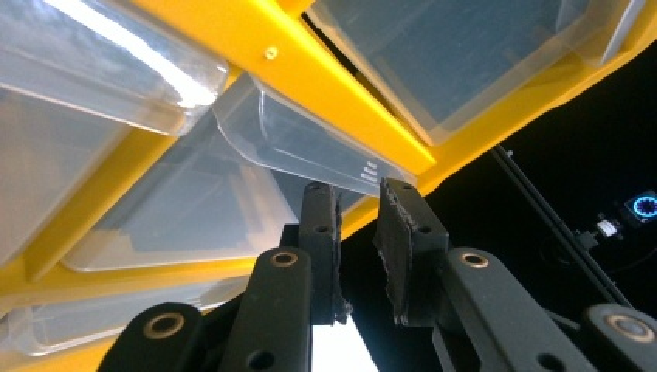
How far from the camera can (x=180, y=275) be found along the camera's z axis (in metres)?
0.133

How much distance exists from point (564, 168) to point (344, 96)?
1.508m

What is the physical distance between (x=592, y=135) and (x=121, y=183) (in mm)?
1615

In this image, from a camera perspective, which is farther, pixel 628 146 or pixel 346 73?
pixel 628 146

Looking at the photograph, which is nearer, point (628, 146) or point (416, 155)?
point (416, 155)

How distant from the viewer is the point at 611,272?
3.693 ft

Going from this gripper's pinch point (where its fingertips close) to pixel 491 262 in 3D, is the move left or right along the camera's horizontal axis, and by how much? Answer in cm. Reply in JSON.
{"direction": "right", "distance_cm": 2.5}

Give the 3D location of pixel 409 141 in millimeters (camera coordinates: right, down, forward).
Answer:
(26, -14, 109)

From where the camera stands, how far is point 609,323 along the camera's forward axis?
0.181 feet

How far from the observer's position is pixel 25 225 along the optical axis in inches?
3.10

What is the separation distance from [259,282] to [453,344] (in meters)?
0.041

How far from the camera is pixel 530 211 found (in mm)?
1271

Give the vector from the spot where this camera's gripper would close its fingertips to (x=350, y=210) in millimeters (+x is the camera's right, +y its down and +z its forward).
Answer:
(2, 5, 69)

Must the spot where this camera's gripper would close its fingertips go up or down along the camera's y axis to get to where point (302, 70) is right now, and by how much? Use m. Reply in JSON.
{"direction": "up", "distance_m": 0.031}

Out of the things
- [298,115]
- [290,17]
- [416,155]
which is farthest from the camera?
[416,155]

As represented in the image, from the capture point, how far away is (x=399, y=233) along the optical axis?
3.37 inches

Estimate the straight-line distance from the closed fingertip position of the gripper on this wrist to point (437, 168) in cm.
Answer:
7.1

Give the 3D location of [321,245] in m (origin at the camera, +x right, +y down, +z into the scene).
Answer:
(-0.002, 0.014, 0.079)

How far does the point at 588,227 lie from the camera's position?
1.192 metres

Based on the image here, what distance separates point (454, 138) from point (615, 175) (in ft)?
4.658

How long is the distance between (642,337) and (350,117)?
0.072m

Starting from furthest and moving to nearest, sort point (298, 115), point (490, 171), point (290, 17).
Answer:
point (490, 171)
point (298, 115)
point (290, 17)

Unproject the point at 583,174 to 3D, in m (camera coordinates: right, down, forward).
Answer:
(0.955, -0.045, 1.251)

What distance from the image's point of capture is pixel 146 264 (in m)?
0.121

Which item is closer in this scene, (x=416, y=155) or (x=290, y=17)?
(x=290, y=17)

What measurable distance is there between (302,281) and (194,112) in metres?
0.038

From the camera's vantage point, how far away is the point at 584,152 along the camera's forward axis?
127.1 centimetres
